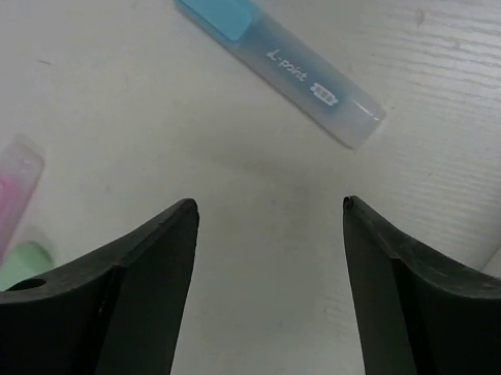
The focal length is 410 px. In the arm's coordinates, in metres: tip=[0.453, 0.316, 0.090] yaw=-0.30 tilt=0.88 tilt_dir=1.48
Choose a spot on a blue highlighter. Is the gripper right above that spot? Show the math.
Blue highlighter: pixel (277, 69)
Where the gripper would land: (302, 190)
Gap right in the picture ~ -0.009 m
Gap up in the picture ~ 0.058 m
Picture right, in the arm's axes = (cos(yaw), sin(yaw)) = (cos(-0.30), sin(-0.30)) = (0.955, -0.296)
Picture up, in the arm's axes = (-sin(yaw), cos(yaw)) = (0.296, 0.955)
Move = gap right * picture right + gap up * picture up = -0.009 * (0.955, -0.296) + 0.058 * (0.296, 0.955) = (0.009, 0.058) m
Target = tip + move = (0.453, 0.316) + (0.009, 0.058) = (0.462, 0.374) m
Length of the move = sqrt(0.009**2 + 0.058**2) = 0.059 m
Lined up (within 0.02 m)? 0.059 >= 0.02, so no
